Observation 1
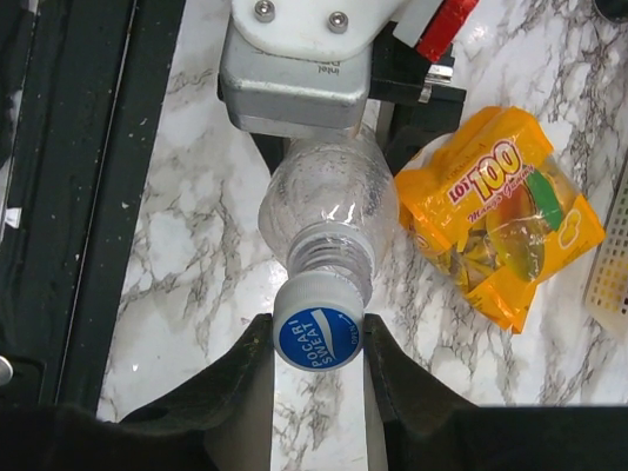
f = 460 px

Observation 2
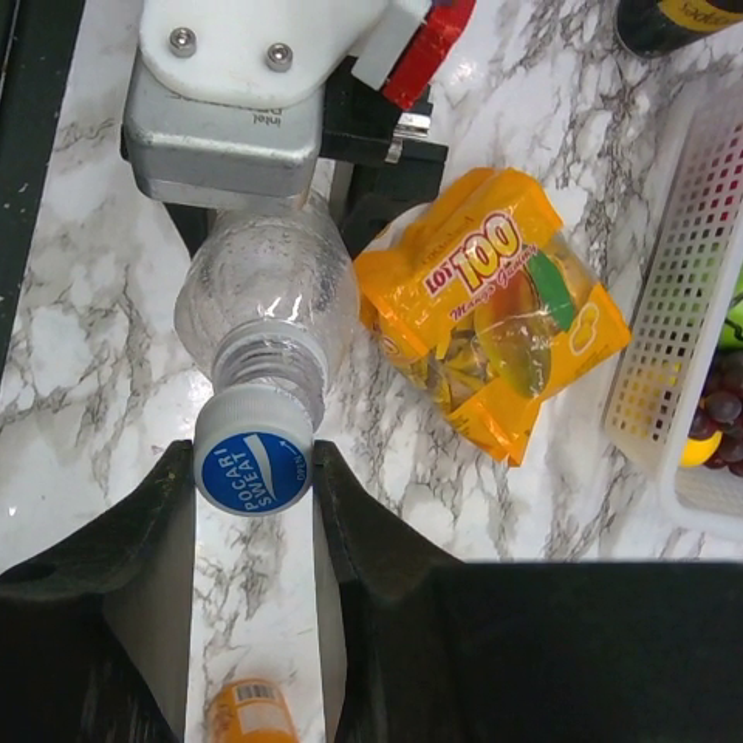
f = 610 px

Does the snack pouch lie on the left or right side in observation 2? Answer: Right
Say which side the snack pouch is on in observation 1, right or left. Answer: Right
